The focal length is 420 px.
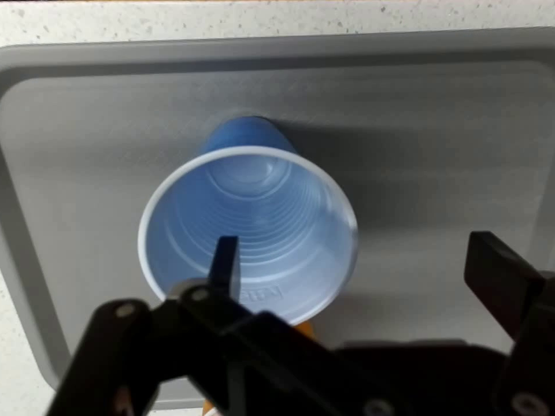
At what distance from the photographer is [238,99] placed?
10.55 inches

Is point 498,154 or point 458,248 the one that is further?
point 458,248

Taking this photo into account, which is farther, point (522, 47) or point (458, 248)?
point (458, 248)

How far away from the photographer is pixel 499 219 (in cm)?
31.8

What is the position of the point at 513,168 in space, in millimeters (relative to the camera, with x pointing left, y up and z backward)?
(-167, 28, -299)

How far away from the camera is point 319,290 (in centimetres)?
19.9

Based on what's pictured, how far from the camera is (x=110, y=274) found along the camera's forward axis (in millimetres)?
325

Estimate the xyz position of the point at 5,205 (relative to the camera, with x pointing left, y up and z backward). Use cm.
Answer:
(18.5, 0.2, -28.6)

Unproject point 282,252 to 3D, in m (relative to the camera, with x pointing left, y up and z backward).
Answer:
(-0.003, -0.025, -0.237)

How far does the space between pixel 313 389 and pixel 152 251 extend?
0.125 meters

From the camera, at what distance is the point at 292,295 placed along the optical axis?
8.19 inches

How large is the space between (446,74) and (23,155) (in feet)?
0.918

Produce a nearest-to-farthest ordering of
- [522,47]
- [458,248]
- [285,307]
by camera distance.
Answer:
[285,307]
[522,47]
[458,248]

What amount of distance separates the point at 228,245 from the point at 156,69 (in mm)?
158

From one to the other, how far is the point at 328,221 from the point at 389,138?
0.347ft

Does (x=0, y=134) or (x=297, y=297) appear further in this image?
(x=0, y=134)

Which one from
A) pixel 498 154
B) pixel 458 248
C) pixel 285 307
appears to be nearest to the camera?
pixel 285 307

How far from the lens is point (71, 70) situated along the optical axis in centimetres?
25.2

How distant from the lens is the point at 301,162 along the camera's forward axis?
0.524 ft

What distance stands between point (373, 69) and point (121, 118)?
6.43 inches

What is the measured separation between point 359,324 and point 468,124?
0.182 m

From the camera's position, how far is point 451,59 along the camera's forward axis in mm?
262

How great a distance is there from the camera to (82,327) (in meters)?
0.347
